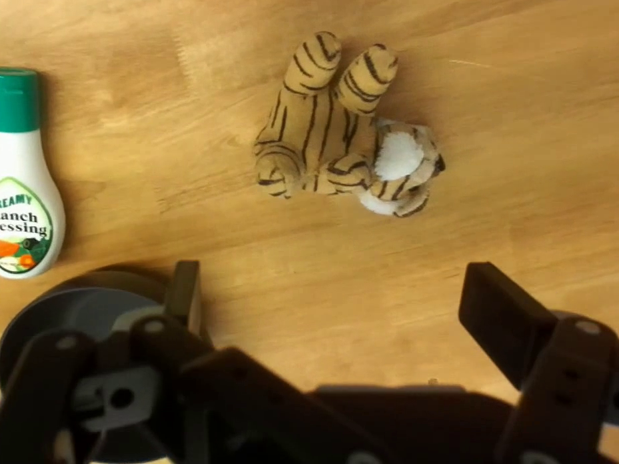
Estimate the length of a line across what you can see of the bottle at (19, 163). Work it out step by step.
Real span ≈ 15.0 cm
Edges: (19, 69), (19, 279)
Span in the image = 279 - 69 = 210 px
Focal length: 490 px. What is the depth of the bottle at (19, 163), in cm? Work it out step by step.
Depth = focal length · real span / span in the image = 490 · 15.0 / 210 = 35.0 cm
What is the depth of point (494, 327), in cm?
14.1
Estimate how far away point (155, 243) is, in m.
0.40
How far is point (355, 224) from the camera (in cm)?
38.8
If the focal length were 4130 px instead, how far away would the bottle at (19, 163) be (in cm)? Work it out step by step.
Depth = focal length · real span / span in the image = 4130 · 15.0 / 210 = 295.0 cm
